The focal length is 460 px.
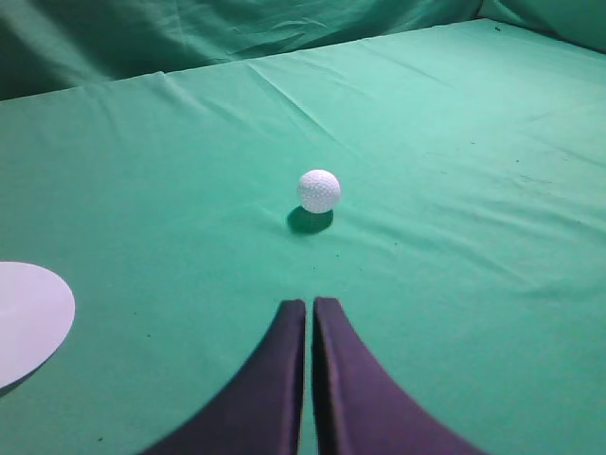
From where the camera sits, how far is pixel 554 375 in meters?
0.303

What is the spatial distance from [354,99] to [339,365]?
0.586 m

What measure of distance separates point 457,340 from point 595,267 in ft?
0.490

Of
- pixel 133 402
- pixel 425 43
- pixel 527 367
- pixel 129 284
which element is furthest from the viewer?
pixel 425 43

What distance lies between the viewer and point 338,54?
0.779m

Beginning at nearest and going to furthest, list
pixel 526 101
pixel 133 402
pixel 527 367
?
pixel 133 402
pixel 527 367
pixel 526 101

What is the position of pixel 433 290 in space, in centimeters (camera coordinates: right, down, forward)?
(10.0, 6.1, 36.0)

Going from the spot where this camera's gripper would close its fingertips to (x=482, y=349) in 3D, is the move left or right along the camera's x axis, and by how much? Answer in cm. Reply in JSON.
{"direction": "right", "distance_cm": 11.9}

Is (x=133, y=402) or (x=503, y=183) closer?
(x=133, y=402)

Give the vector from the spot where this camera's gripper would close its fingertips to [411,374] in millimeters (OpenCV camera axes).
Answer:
(67, 73, 181)

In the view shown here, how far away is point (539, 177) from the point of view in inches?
19.11

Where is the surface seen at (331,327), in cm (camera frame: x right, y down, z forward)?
(0.6, 2.5, 10.0)

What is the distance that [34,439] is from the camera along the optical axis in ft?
0.875

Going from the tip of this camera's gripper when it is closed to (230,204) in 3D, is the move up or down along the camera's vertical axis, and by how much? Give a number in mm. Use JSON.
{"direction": "up", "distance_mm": 38}

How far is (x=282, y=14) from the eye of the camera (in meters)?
0.785

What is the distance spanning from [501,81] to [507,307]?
18.03 inches

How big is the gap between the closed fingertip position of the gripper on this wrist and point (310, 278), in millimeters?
249

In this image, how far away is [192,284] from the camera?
0.362m

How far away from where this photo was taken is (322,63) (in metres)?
0.742

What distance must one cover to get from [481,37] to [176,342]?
31.11 inches

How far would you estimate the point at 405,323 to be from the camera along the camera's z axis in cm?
33.4

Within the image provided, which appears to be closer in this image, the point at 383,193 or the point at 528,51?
the point at 383,193

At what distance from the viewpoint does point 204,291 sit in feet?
1.170

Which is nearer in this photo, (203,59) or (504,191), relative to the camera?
(504,191)

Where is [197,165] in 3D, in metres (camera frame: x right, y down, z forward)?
(-0.113, -0.049, 0.498)

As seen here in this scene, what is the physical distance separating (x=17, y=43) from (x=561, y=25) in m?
0.871

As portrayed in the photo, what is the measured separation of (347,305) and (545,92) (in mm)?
500
